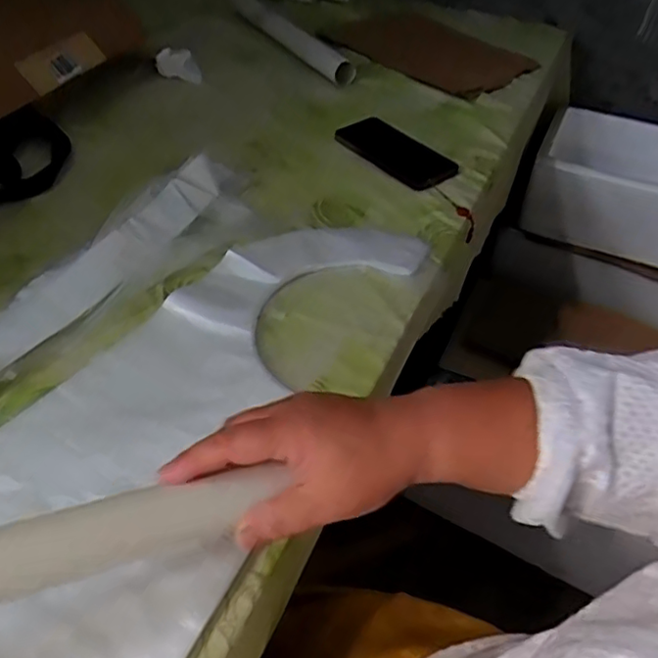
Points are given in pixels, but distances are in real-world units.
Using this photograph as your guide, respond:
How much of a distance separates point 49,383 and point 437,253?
1.342 feet

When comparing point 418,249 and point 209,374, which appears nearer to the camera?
point 209,374

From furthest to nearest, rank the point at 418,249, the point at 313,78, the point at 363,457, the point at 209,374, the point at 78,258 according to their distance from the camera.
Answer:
the point at 313,78 → the point at 418,249 → the point at 78,258 → the point at 209,374 → the point at 363,457

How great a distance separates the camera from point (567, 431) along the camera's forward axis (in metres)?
0.35

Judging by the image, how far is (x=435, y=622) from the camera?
1.738 feet

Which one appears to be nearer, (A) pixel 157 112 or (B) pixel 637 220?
(A) pixel 157 112

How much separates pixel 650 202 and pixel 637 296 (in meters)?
0.20

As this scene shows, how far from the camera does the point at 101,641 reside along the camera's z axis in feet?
1.21

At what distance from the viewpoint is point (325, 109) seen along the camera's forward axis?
86.3 centimetres

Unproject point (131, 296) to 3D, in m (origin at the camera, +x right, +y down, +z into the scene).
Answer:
(-0.187, -0.031, 0.568)

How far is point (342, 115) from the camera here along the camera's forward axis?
0.84 m

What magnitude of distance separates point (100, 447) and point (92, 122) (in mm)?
525

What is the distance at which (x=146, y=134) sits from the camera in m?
0.78

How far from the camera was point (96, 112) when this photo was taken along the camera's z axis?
82.4 centimetres

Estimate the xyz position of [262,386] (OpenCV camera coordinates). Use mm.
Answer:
(-55, 48, 500)

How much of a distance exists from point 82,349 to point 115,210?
18.4 centimetres

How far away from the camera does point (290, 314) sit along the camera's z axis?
22.75 inches

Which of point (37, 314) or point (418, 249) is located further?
point (418, 249)

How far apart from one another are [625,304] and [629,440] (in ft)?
3.13

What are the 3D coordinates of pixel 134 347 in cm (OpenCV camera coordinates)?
(-17.2, 1.6, 53.0)

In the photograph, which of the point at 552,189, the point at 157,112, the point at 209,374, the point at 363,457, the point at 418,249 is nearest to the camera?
the point at 363,457

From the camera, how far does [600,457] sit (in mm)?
348

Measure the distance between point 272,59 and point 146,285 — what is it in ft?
1.79
